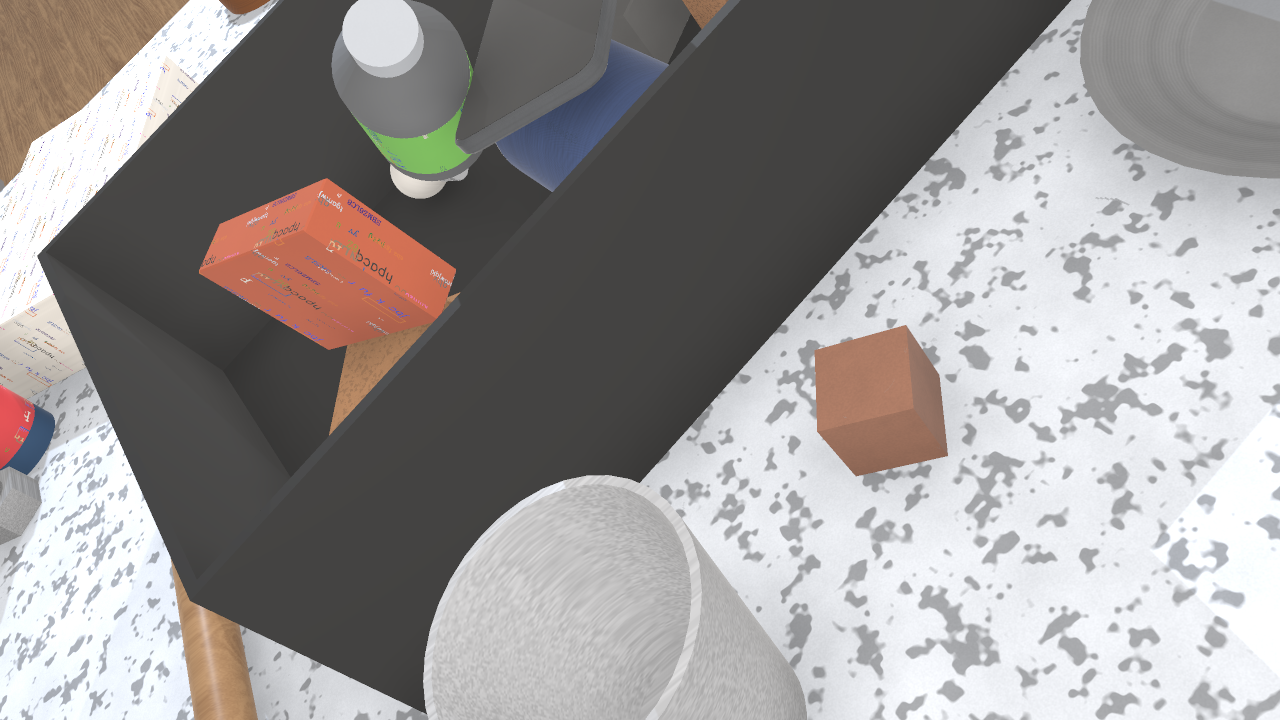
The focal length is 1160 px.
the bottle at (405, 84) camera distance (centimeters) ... 47.9
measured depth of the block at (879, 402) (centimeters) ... 37.7
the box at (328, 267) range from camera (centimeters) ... 48.9
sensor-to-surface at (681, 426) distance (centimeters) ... 45.7
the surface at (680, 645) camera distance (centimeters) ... 39.9
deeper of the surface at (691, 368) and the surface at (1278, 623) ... surface at (691, 368)
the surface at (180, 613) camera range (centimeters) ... 53.0
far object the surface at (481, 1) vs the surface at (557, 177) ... surface at (481, 1)
